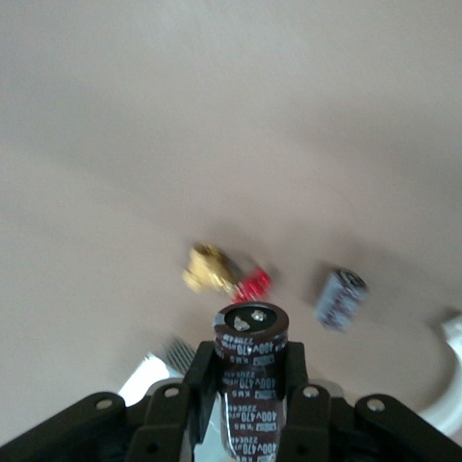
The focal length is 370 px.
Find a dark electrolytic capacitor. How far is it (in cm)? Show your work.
Location: (344, 293)
Edge pixels: (326, 327), (353, 273)
Apparent size = √((353 − 326)² + (327 − 273)²) = 60 px
Actual size ≈ 5.2 cm
Distance from the camera = focal length × actual size ÷ apparent size = 370 × 5.2 ÷ 60 = 32.1 cm
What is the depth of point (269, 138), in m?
0.300
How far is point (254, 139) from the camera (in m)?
0.302
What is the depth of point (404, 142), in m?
0.286
